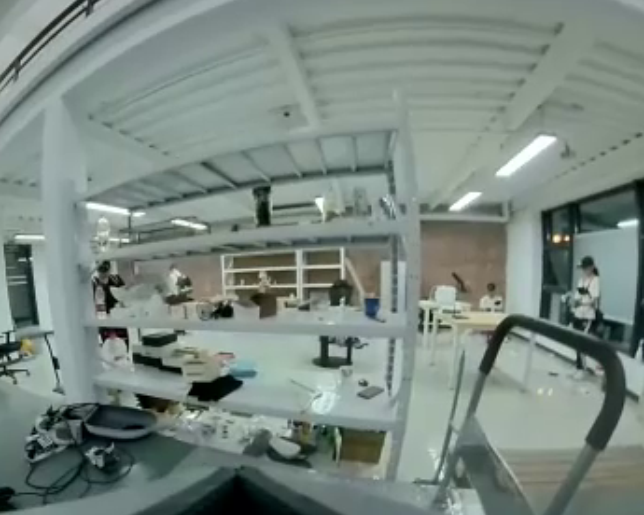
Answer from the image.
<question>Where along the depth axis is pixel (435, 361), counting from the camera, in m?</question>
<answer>3.95 m</answer>
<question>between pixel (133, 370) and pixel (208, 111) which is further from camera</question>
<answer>pixel (208, 111)</answer>
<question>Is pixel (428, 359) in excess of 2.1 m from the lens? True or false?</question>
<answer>true</answer>
